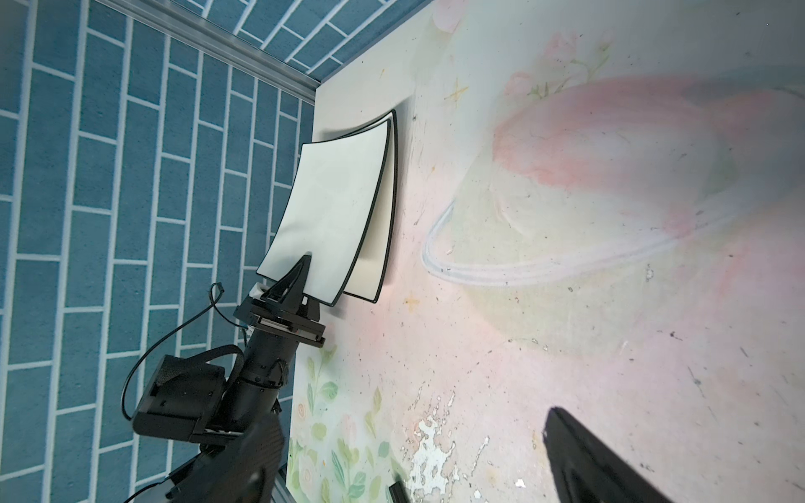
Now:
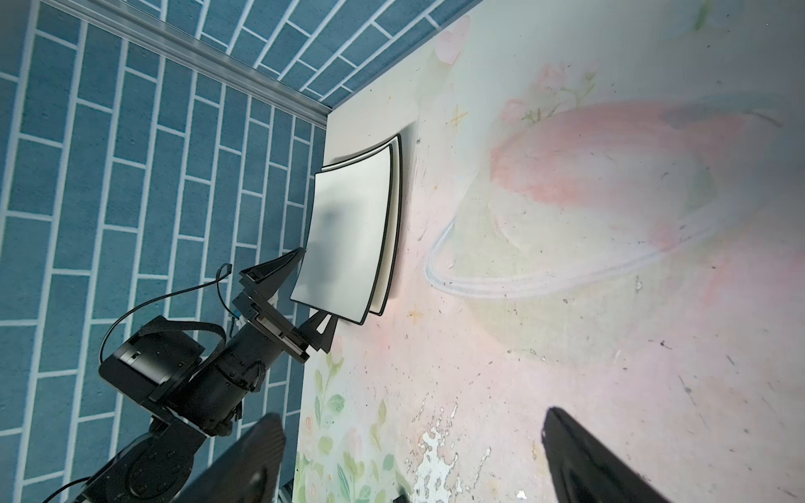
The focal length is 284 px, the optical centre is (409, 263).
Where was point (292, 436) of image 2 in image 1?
[285, 422]
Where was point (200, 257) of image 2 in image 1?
[182, 241]
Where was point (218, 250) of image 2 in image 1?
[201, 233]
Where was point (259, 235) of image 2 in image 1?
[245, 218]
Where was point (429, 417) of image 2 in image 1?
[425, 405]
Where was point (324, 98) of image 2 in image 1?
[311, 70]
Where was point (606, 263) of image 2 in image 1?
[616, 250]
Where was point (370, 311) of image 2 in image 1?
[363, 297]
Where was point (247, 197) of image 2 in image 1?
[231, 177]
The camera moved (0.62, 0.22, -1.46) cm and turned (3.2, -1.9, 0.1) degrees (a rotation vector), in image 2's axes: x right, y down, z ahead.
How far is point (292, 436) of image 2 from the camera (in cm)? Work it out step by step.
Match in image 1: (285, 422)
Lens distortion: small, but non-square pixels can throw off triangulation
Depth by eye ≈ 58.7 cm
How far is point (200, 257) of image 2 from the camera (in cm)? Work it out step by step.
Match in image 1: (182, 241)
Lens distortion: small
With the camera's turn undone = (182, 241) rotated by (-3.2, 1.9, -0.1) degrees = (198, 258)
Disparity in x = 198 - 200 = -2 px, too small to triangulate
Depth by eye ≈ 48.1 cm
